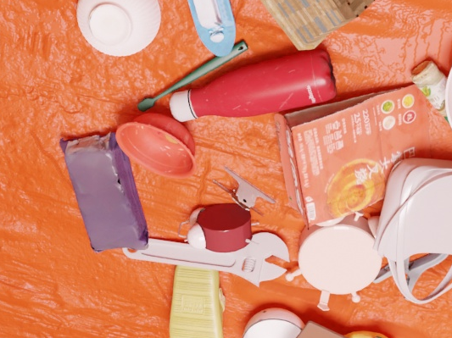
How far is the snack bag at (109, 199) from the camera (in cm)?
121.7
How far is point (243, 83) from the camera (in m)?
1.069
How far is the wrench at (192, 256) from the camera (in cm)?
125.6
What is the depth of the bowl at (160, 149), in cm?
115.1
